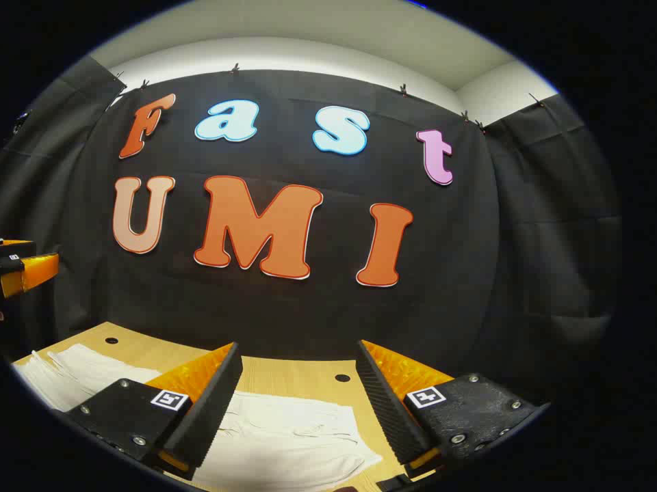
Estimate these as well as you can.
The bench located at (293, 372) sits 0.586 m from the camera.
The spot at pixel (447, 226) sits 0.716 m from the camera.
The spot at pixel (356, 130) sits 0.596 m from the camera.
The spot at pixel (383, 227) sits 0.651 m from the camera.
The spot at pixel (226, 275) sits 0.558 m from the camera.
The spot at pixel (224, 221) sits 0.530 m from the camera.
